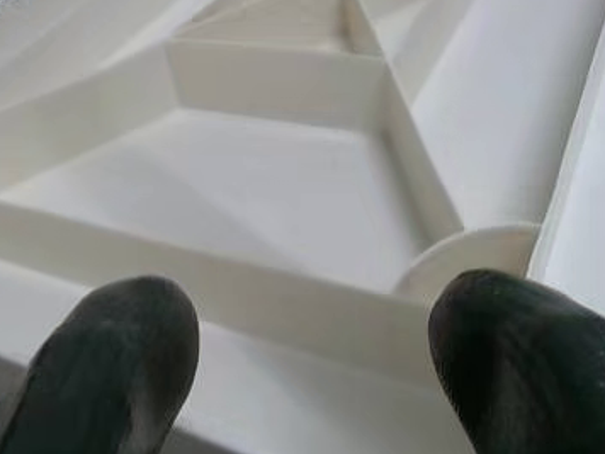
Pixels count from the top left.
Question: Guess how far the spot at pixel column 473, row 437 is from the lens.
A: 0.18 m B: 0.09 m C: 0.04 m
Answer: B: 0.09 m

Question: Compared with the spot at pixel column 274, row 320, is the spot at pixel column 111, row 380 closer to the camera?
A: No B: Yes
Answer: B: Yes

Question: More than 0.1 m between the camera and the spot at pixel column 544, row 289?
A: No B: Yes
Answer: A: No

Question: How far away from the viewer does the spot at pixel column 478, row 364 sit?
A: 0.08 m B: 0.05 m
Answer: A: 0.08 m

